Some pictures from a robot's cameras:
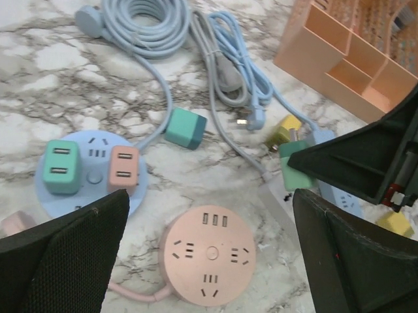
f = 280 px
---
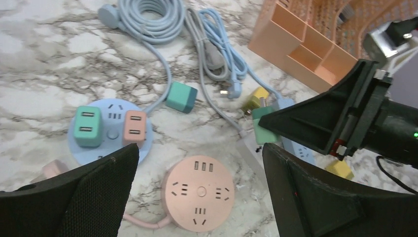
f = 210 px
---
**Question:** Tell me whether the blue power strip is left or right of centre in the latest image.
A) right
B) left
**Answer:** B)

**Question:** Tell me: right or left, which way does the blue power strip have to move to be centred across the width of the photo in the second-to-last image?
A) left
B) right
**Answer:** B)

